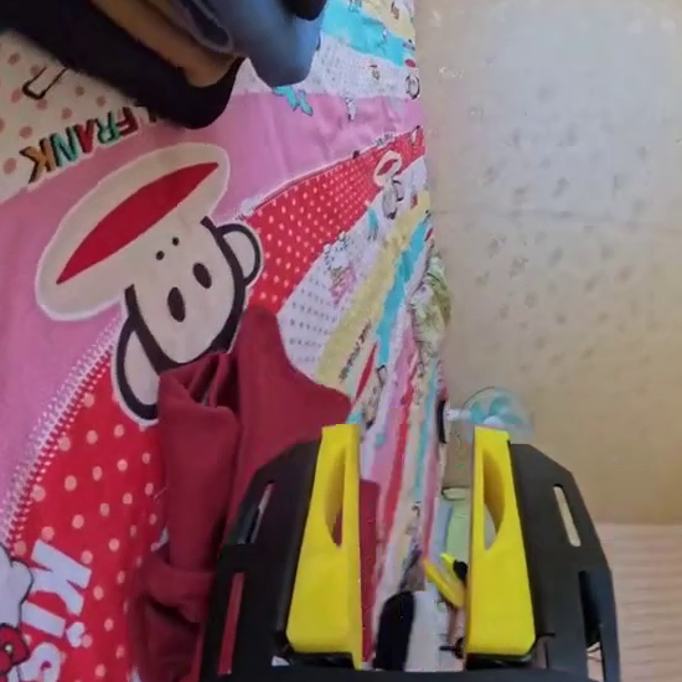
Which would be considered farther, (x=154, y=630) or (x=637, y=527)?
(x=637, y=527)

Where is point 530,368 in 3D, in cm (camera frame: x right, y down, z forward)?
(95.5, 10.8, 161.4)

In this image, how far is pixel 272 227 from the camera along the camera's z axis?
14.12 inches

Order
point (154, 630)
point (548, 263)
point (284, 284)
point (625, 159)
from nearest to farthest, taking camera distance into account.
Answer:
point (154, 630) → point (284, 284) → point (625, 159) → point (548, 263)

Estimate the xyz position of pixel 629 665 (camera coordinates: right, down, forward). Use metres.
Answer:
(2.108, 2.341, 1.195)

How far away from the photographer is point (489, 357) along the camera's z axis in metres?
1.653

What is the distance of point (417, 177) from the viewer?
107.2 cm

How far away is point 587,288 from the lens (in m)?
1.278

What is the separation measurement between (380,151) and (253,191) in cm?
47.0

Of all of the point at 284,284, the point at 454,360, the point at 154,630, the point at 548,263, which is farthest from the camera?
the point at 454,360

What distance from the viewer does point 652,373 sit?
1348mm

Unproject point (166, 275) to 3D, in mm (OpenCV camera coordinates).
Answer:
(-123, -50, 240)

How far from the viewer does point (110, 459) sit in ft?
0.579

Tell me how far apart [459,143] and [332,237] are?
0.959 m

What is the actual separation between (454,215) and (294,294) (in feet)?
3.672

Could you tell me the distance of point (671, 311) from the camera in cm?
114.6

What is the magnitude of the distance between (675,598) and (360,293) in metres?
3.524

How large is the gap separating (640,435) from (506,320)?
1.274 m

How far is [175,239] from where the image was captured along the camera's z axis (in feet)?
0.816

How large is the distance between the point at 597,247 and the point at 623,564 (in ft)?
9.097

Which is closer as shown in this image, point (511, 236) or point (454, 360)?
point (511, 236)

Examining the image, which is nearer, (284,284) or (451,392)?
(284,284)

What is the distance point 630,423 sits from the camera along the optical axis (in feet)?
5.146
